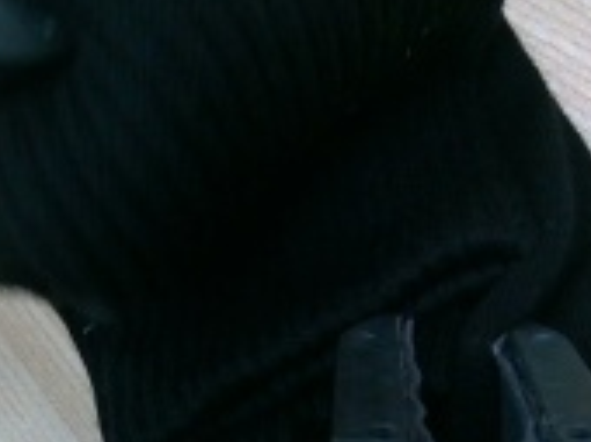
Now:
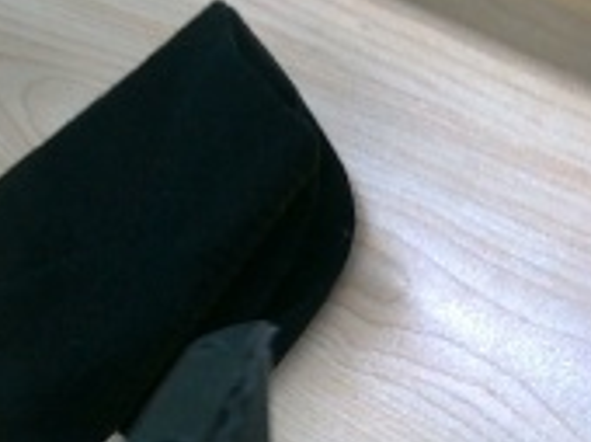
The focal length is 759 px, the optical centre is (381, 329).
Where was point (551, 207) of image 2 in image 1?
out of view
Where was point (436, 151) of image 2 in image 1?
out of view
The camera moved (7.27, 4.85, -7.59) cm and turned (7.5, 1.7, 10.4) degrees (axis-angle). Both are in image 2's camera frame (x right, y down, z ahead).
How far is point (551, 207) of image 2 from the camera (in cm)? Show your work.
In image 1: out of view, so can't triangulate
Depth ≈ 17.7 cm
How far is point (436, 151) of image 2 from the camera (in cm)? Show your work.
In image 1: out of view, so can't triangulate
Depth ≈ 18.9 cm
